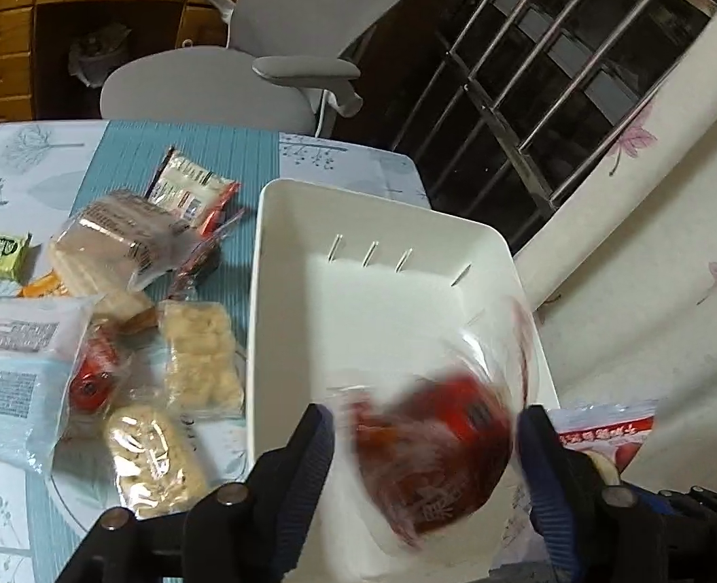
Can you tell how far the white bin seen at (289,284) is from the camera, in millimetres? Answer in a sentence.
From where the picture was taken, the white bin seen at (289,284) is about 389 mm away.
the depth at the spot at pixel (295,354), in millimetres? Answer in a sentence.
The camera sees the spot at pixel (295,354) at a depth of 353 mm.
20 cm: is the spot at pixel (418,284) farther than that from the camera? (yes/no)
Yes.
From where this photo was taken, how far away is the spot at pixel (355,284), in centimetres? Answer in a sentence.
The spot at pixel (355,284) has a depth from the camera of 41.9 cm.
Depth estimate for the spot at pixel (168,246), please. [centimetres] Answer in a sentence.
Seen from the camera, the spot at pixel (168,246) lies at a depth of 32.3 cm.
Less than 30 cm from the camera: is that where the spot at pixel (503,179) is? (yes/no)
No.
